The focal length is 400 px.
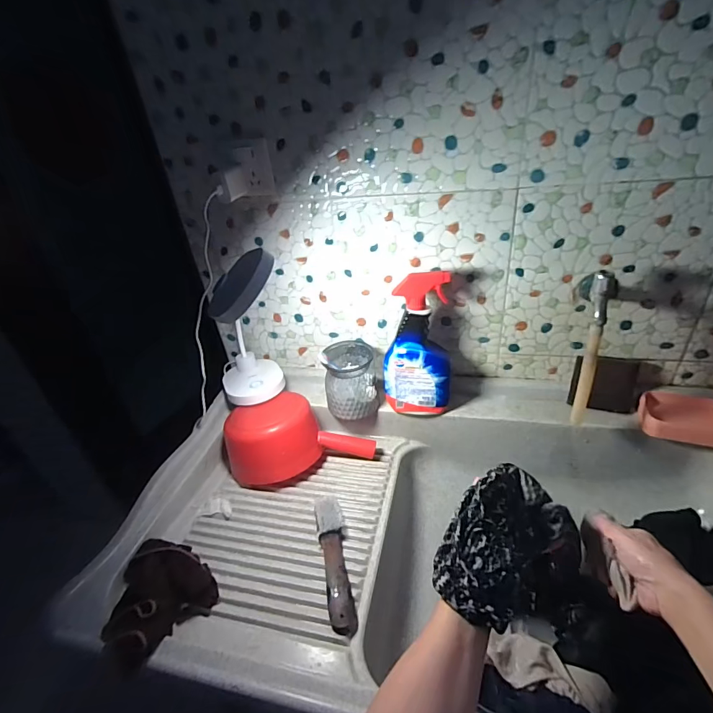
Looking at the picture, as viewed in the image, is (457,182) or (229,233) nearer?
(457,182)

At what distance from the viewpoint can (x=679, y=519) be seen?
640 mm

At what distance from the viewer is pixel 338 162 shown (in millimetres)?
640

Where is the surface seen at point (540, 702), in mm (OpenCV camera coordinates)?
(237, 444, 506)

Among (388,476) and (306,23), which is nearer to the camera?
(306,23)

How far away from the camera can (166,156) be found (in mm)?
689

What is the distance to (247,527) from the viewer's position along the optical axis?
0.650 meters

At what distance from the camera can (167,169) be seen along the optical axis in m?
0.699

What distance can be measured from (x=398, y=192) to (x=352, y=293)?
20.1 centimetres

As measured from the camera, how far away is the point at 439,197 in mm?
632

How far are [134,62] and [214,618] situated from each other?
0.821 m

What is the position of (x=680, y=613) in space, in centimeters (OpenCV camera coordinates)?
(32.5, 25.7, 39.5)

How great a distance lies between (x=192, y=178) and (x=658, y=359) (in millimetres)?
882

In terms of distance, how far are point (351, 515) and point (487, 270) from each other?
472 mm

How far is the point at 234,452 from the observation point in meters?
0.706

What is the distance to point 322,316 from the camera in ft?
2.661

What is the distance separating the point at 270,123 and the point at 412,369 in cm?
46.5

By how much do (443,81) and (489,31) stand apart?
7.3cm

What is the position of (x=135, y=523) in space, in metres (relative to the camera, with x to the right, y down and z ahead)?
(-0.342, 0.259, 0.615)

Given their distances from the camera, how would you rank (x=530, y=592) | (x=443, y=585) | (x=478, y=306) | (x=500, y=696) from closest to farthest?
(x=443, y=585) → (x=500, y=696) → (x=530, y=592) → (x=478, y=306)

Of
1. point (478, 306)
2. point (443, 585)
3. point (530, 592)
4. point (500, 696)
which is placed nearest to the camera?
point (443, 585)

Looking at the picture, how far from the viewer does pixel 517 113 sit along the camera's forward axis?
546 mm

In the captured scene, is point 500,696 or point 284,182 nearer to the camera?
point 500,696
